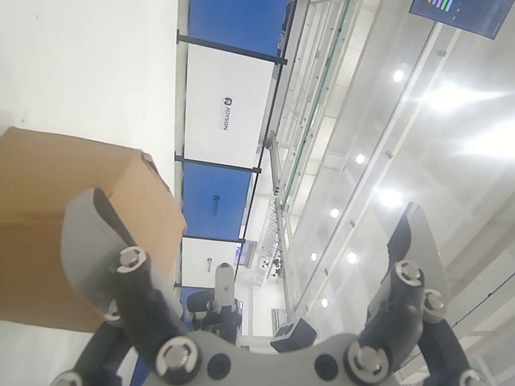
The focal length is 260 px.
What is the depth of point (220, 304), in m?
0.289
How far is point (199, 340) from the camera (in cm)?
6.3
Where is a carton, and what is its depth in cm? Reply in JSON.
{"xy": [26, 210], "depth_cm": 10.4}
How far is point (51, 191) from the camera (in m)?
0.114
